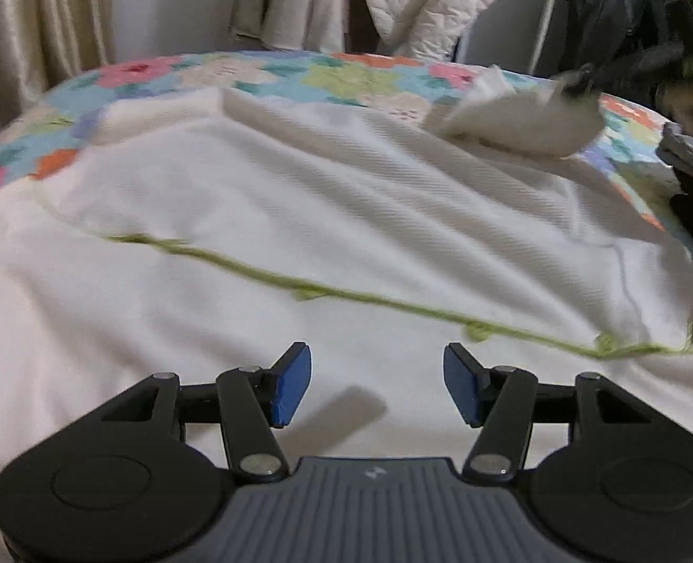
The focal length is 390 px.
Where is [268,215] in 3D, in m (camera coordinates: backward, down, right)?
(-0.313, -0.053, -0.064)

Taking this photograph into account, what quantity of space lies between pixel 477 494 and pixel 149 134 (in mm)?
463

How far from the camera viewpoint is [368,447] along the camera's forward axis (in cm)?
18.7

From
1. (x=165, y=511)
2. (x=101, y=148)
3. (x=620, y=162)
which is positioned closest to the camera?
(x=165, y=511)

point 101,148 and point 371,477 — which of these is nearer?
point 371,477

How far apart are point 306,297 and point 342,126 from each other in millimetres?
221

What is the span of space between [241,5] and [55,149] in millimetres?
785

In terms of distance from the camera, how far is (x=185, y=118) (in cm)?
40.8

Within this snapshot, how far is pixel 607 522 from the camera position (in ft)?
0.141

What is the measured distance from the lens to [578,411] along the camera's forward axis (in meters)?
0.076

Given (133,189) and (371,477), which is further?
(133,189)

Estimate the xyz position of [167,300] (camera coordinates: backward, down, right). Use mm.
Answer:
(-232, 13, -114)

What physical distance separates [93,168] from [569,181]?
1.614ft

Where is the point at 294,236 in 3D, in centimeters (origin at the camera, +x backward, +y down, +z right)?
(-29.8, -3.4, -4.0)

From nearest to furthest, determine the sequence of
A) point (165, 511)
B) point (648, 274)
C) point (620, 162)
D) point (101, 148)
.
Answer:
1. point (165, 511)
2. point (648, 274)
3. point (101, 148)
4. point (620, 162)

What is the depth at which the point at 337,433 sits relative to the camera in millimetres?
191

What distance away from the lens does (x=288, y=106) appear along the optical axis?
41.9 centimetres

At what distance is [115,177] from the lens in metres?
0.333

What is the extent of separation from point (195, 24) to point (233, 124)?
102.0cm

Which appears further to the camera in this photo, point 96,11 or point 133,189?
point 96,11

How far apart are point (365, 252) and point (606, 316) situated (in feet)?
0.607

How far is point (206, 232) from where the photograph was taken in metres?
0.290

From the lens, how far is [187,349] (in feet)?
0.691
